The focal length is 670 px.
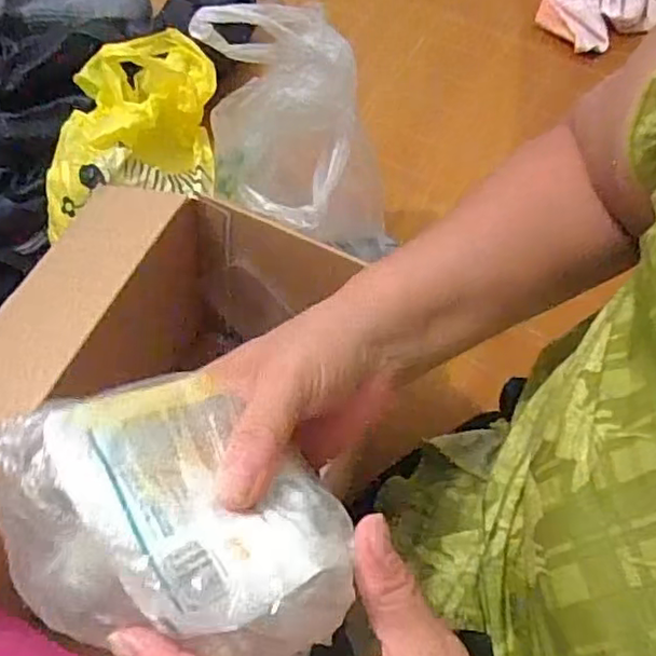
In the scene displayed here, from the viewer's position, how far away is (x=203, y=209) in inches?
17.90

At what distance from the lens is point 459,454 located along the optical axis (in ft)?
1.45

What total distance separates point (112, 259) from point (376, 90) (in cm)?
49.2

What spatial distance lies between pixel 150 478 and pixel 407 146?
60.2cm

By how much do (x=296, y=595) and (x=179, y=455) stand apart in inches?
2.71

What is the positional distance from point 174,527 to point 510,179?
10.03 inches

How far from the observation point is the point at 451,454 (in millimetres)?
444

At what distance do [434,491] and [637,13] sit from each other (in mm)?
784

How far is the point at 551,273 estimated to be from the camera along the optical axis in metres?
0.36

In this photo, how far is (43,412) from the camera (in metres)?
0.25

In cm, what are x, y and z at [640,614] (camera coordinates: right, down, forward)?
(9.5, 8.6, 21.7)

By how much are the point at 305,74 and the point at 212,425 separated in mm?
276

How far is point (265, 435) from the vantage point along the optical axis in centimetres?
27.6

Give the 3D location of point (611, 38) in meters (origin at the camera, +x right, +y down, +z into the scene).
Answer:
(0.389, -0.404, 0.908)

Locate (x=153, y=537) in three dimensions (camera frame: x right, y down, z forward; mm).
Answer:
(-61, 71, 240)

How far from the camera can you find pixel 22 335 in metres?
0.42

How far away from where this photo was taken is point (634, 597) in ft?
0.72

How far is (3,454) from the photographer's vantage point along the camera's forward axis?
0.24m
